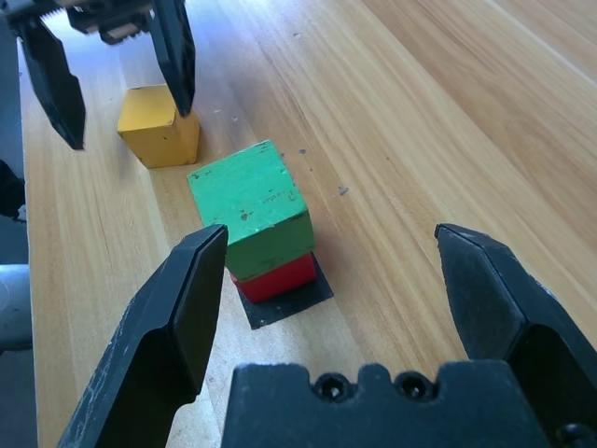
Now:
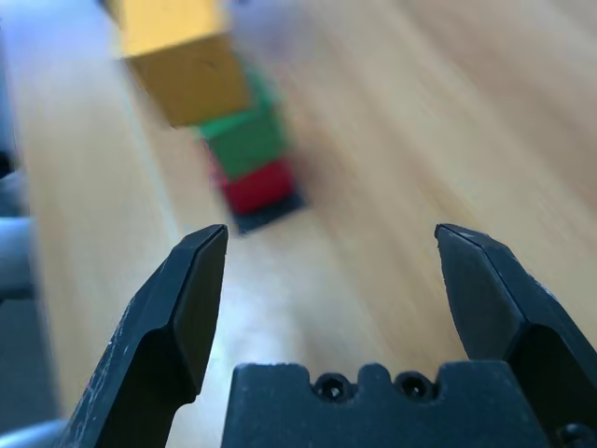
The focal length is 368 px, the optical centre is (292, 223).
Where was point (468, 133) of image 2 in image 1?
[513, 205]
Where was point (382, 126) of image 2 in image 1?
[420, 194]
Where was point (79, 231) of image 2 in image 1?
[97, 292]
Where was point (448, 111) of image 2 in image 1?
[490, 181]
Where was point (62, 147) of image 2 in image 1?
[87, 199]
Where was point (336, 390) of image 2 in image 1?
on the gripper
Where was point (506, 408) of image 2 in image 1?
on the gripper
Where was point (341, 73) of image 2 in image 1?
[376, 136]
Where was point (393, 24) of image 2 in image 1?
[429, 87]
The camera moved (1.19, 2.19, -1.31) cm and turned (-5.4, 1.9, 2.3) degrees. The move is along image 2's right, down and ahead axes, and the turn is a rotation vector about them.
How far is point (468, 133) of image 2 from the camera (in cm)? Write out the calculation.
Match in image 1: (513, 205)
Lens distortion: small
With the camera's turn undone = (513, 205) rotated by (5.4, -1.9, -2.3) degrees = (497, 162)
Shift in x = 497 − 468 = 29 px
Pixels from centre = 497 − 292 = 205 px
Depth = (focal length × move right − pixels from centre × move ahead) ÷ shift = (368 × 1.19 − 205 × (-1.31)) ÷ 29 = (437.92 − (-268.55)) ÷ 29 = 706.47 ÷ 29 = 24.4 cm
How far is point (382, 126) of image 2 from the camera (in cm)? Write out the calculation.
Match in image 1: (420, 194)
Lens distortion: small
With the camera's turn undone = (420, 194) rotated by (5.4, -1.9, -2.3) degrees = (406, 154)
Shift in y = 154 − 126 = 28 px
Pixels from centre = 154 − 223 = -69 px
Depth = (focal length × move down − pixels from centre × move ahead) ÷ shift = (368 × 2.19 − (-69) × (-1.31)) ÷ 28 = (805.92 − 90.39) ÷ 28 = 715.53 ÷ 28 = 25.6 cm
